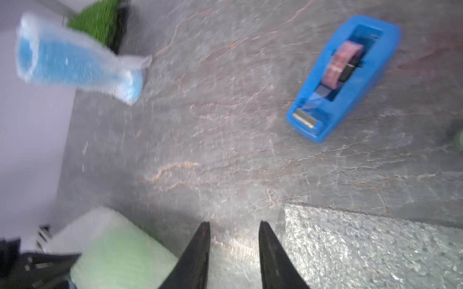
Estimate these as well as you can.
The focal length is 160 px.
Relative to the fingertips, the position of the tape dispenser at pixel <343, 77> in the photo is higher.
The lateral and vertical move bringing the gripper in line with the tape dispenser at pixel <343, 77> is 10.8 centimeters to the right and 6.8 centimeters up.
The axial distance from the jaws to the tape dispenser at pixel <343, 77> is 10.7 centimeters.
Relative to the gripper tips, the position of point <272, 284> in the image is lower.
